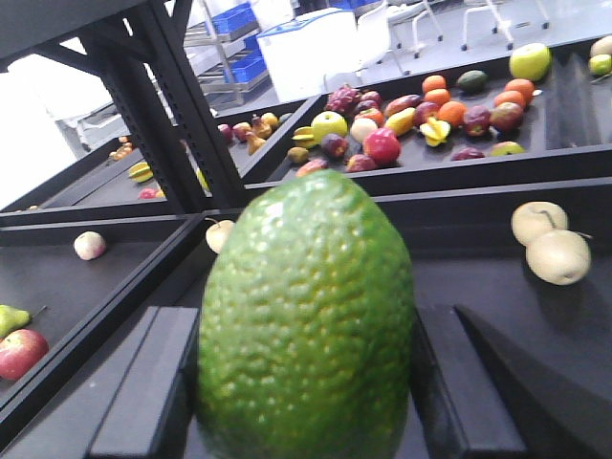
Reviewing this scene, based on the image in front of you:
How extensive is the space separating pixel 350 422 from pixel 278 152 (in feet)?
4.714

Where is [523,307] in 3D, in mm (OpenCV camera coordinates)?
(321, 139, 706)

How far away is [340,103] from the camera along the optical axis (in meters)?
1.625

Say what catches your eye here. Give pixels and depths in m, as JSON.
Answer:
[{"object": "fruit", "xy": [306, 316], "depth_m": 0.102}]

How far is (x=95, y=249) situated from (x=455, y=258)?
993 mm

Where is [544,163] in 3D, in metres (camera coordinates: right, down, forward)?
(0.453, -0.097, 0.909)

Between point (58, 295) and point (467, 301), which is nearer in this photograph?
point (467, 301)

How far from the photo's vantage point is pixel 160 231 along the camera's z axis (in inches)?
51.12

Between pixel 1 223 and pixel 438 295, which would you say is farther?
pixel 1 223

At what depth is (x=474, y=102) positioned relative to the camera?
1440mm

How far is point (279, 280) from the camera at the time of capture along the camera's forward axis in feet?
0.347

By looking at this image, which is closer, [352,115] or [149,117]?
[149,117]

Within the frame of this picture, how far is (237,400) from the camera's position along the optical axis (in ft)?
0.341

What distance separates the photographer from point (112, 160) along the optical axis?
2265mm

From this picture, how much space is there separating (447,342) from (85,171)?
7.805ft

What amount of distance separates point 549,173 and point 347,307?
937 millimetres

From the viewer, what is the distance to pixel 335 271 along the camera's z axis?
0.348ft

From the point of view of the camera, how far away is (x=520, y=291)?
736mm
